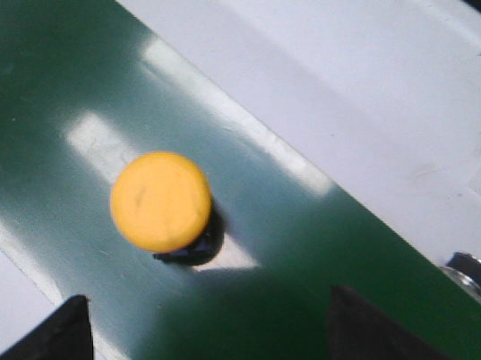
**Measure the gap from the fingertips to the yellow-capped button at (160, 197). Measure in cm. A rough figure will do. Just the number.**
4

